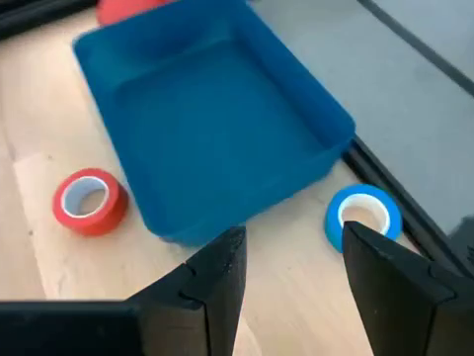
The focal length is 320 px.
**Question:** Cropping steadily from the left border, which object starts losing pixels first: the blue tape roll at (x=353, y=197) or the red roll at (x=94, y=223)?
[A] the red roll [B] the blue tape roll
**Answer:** A

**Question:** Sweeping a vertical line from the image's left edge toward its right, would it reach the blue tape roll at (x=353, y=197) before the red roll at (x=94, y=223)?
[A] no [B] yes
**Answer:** A

